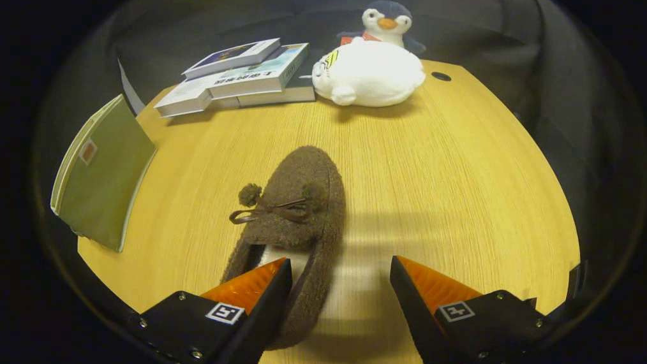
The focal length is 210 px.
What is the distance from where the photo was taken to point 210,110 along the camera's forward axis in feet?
1.310

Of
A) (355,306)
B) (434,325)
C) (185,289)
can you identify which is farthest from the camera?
(185,289)

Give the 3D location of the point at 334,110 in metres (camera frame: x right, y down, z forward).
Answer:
(0.017, -0.141, 0.341)

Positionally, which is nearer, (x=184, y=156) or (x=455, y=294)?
(x=455, y=294)

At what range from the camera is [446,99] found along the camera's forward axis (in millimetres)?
338

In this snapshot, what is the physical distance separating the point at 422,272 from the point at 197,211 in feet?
0.950

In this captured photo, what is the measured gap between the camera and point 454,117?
30.5cm

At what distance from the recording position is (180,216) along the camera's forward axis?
262 mm

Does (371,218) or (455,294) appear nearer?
(455,294)

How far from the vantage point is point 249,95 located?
0.355m

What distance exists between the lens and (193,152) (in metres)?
0.334

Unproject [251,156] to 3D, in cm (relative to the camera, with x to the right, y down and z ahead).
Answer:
(-11.1, -4.4, 30.5)

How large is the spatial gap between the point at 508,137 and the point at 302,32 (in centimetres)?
67.7

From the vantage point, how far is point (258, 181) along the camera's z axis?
10.93 inches

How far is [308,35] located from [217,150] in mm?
541

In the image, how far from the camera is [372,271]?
0.191 meters

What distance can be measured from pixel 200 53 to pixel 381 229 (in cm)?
90.9
